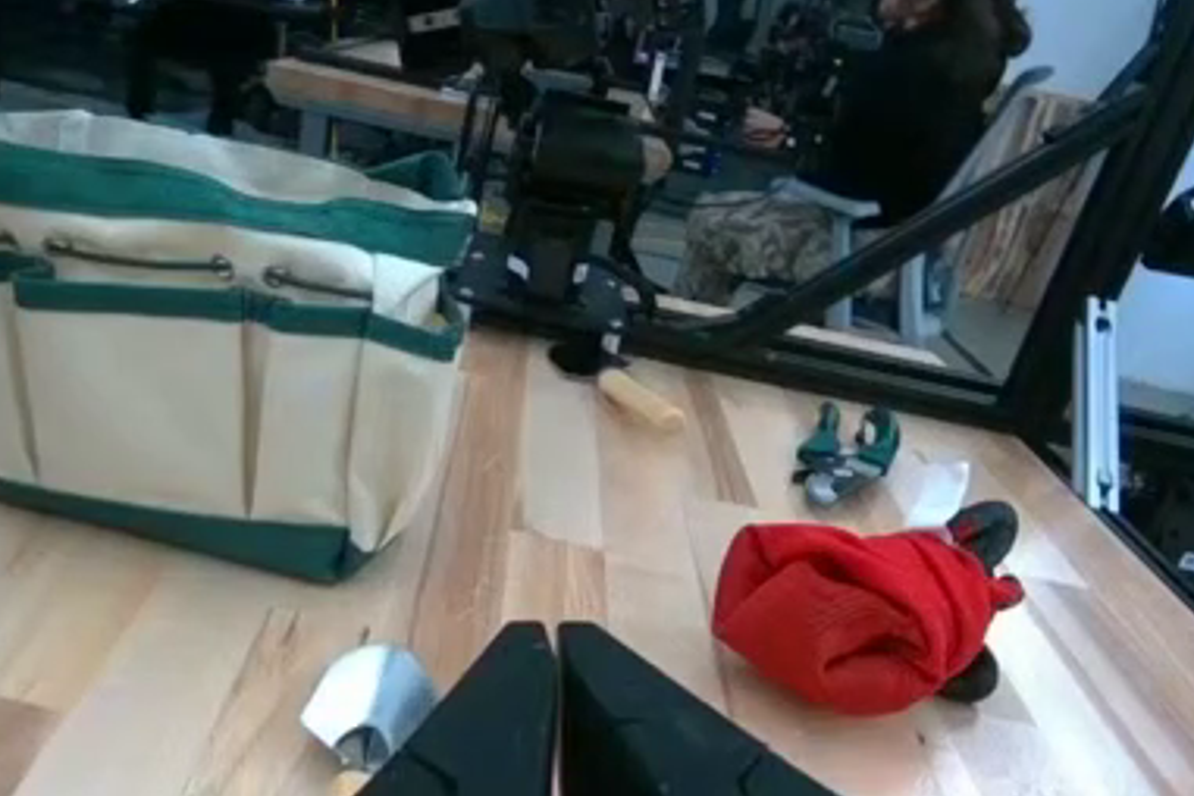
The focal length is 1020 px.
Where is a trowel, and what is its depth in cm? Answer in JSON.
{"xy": [371, 703], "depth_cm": 33.1}
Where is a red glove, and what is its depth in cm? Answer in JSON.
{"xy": [850, 612], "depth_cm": 38.1}
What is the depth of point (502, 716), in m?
0.08
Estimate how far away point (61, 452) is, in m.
0.40
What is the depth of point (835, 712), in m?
0.40
